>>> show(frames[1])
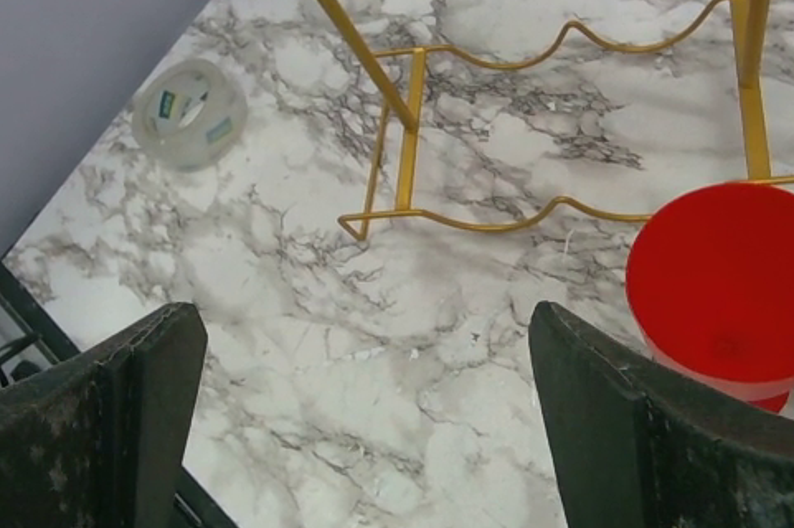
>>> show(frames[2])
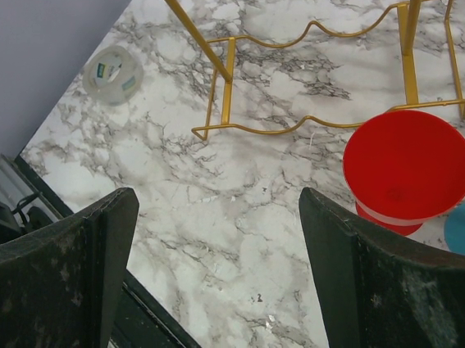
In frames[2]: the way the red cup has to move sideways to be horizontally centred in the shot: left.
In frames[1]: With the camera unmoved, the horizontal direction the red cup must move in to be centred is left.
